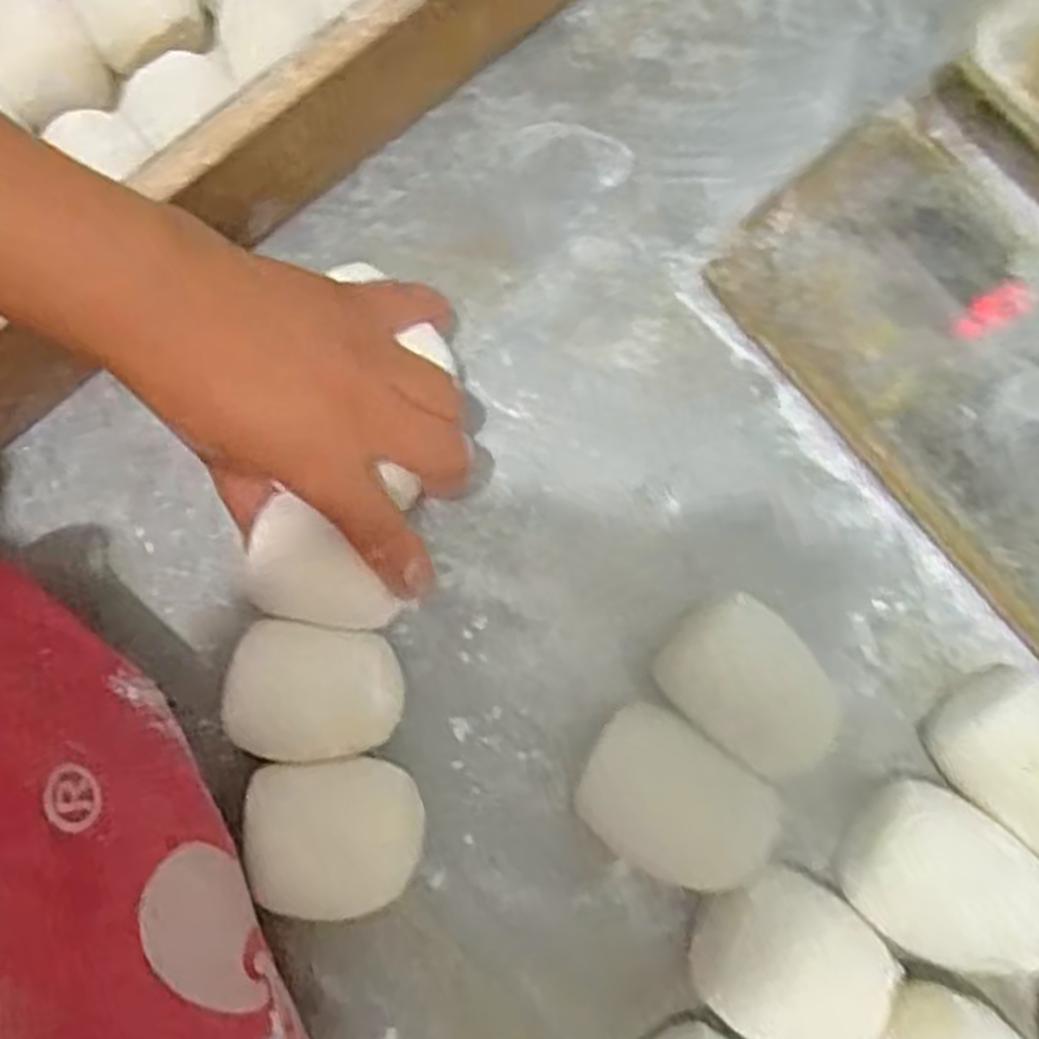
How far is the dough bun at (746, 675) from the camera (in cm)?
35.2
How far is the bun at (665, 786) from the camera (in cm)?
34.4
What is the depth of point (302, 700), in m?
0.339
